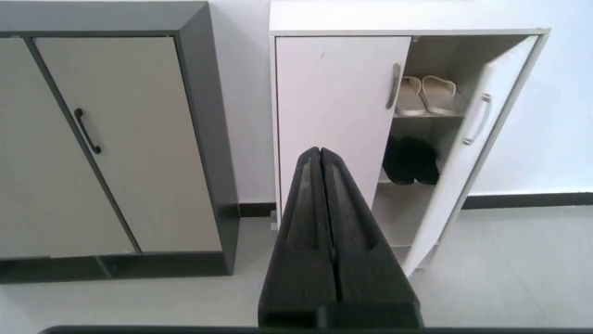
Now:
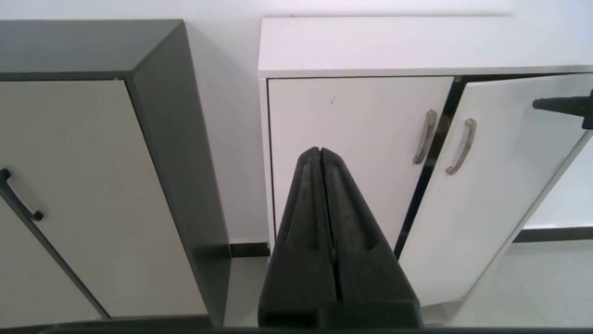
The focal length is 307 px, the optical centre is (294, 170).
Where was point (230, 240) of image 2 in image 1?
[239, 200]
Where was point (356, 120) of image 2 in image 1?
[340, 71]
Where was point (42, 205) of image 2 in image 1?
[101, 141]
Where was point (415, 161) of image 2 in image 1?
[387, 106]
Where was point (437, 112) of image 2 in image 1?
[401, 65]
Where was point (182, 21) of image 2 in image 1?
[207, 3]
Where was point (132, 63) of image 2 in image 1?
[179, 24]
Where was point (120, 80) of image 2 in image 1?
[170, 37]
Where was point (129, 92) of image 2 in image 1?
[176, 47]
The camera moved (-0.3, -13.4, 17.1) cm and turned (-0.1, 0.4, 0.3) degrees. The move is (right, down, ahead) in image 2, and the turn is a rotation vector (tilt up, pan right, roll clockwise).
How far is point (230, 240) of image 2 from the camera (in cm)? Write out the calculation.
Match in image 1: (239, 200)
Lens distortion: small
Without the rotation = (239, 200) rotated by (0.1, -0.4, -0.3) degrees = (237, 200)
Disparity in y = 200 - 240 = -40 px
Pixels from centre = 200 - 170 = 30 px
Depth = (focal length * move down - pixels from centre * move ahead) / disparity = (307 * (-13.4) - 30 * 17.1) / (-40) = (-4113.8 - 513) / (-40) = -4626.8 / (-40) = 115.7 cm
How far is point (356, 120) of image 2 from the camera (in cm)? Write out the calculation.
Match in image 1: (340, 71)
Lens distortion: small
Without the rotation = (340, 71) rotated by (0.1, -0.4, -0.3) degrees = (337, 70)
Disparity in y = 70 - 120 = -50 px
Pixels from centre = 70 - 170 = -100 px
Depth = (focal length * move down - pixels from centre * move ahead) / disparity = (307 * (-13.4) - (-100) * 17.1) / (-50) = (-4113.8 - (-1710)) / (-50) = -2403.8 / (-50) = 48.1 cm
